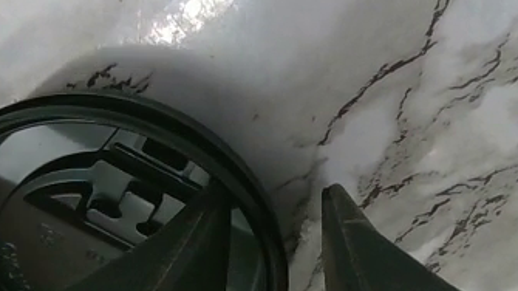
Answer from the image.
### How far is it from the fingertips to the black lid at (56,181)?
A. 1.1 inches
B. 4.3 inches
C. 2.2 inches
C.

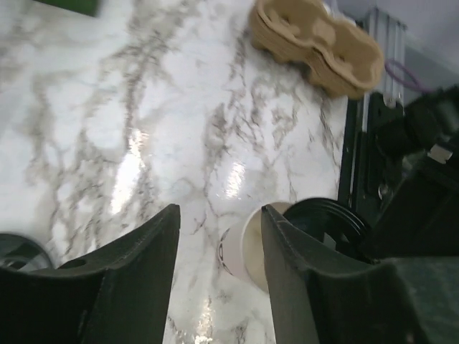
### How far is it from the fingertips to the cup at (241,257)?
A. 2.5 inches
B. 4.2 inches
C. 1.5 inches
B.

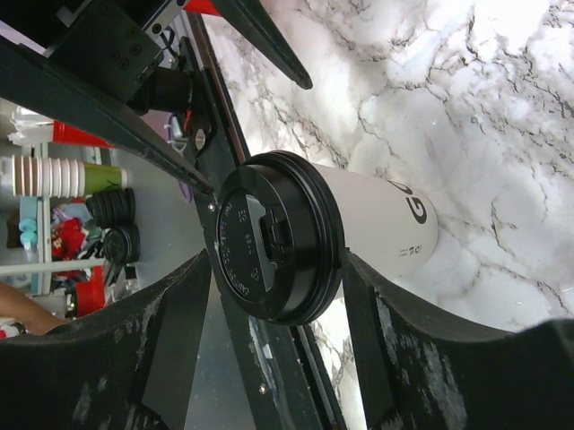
### How far is it from the fingertips to the black lid at (280,224)?
0.7 inches

